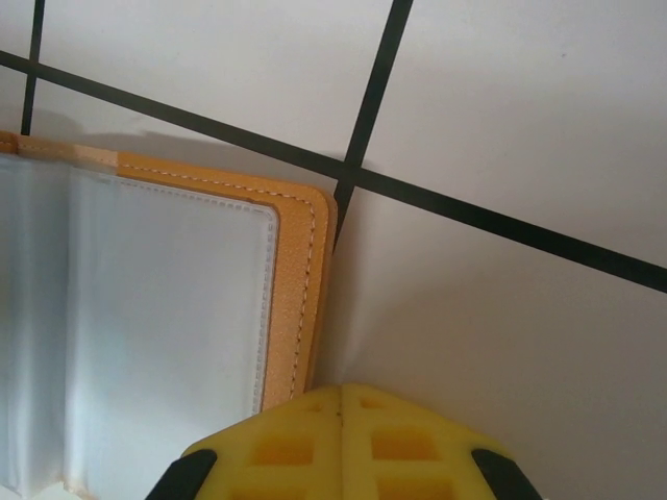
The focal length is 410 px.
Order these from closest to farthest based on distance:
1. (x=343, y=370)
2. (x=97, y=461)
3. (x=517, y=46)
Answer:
(x=517, y=46) → (x=343, y=370) → (x=97, y=461)

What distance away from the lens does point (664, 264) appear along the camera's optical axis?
0.07 metres

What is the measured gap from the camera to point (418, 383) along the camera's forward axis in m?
0.09

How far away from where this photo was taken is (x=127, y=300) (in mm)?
102

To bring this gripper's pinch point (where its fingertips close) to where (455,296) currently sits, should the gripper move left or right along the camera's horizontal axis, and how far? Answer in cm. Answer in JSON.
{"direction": "right", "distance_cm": 2.2}

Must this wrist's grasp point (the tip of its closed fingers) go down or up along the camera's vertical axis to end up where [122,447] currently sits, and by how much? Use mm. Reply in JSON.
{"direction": "down", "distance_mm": 18}

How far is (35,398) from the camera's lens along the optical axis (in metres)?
0.11

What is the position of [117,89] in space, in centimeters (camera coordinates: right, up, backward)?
(-5.6, 4.3, -10.5)

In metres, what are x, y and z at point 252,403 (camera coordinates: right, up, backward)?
(-0.018, -0.034, -0.093)

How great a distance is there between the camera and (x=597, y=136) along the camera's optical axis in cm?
7.0

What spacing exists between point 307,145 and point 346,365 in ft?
0.16

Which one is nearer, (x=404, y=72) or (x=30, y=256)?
(x=404, y=72)

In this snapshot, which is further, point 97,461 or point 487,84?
point 97,461

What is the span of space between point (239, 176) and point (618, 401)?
85mm

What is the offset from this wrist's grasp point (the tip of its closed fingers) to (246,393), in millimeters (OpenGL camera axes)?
(-22, 3, 0)

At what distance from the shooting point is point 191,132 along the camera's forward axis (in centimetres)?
9.9

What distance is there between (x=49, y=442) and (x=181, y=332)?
6.2 centimetres

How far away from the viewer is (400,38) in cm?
7.9

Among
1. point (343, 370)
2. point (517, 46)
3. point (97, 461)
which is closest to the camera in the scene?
point (517, 46)

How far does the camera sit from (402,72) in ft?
0.26

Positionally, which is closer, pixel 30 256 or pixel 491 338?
pixel 491 338

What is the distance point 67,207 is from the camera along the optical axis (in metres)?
0.10

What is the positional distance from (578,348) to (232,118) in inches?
3.39

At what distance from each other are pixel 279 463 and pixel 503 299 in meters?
0.05

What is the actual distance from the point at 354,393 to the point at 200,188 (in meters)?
0.06

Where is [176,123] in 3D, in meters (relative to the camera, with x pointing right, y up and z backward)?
(-0.038, 0.032, -0.100)

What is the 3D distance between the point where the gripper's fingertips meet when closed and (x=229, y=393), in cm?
2.6
